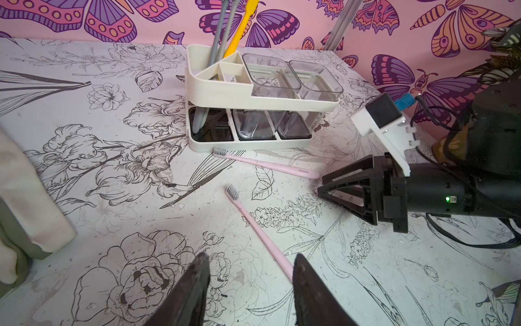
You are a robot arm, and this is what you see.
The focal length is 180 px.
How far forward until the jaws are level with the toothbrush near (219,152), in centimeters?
20 centimeters
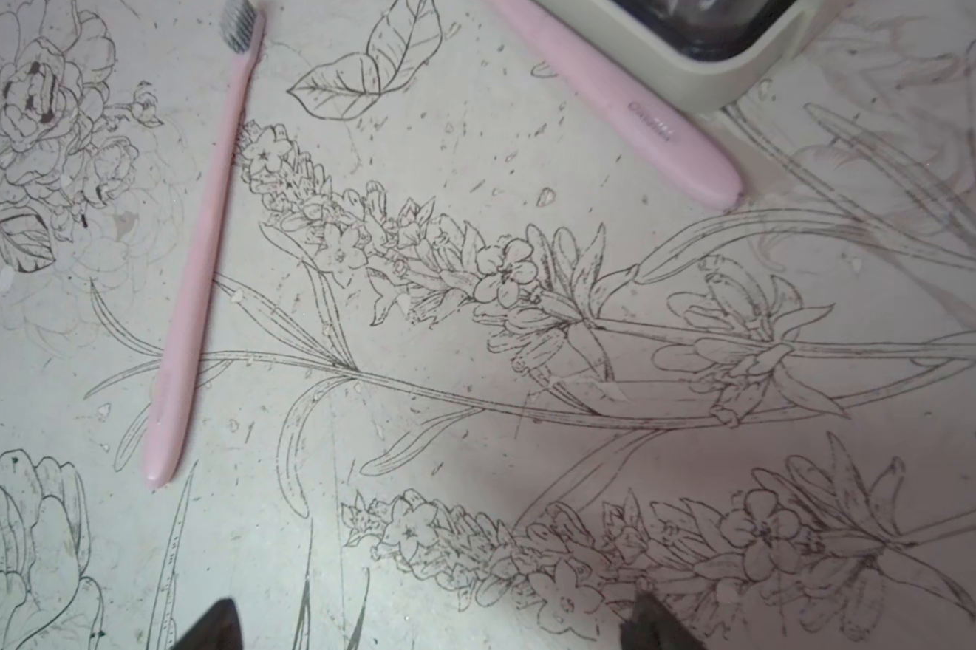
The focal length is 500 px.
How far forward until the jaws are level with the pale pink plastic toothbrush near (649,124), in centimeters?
10 centimeters
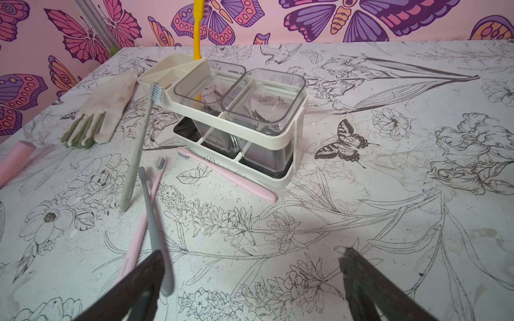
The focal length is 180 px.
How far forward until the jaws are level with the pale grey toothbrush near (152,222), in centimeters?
12 centimeters
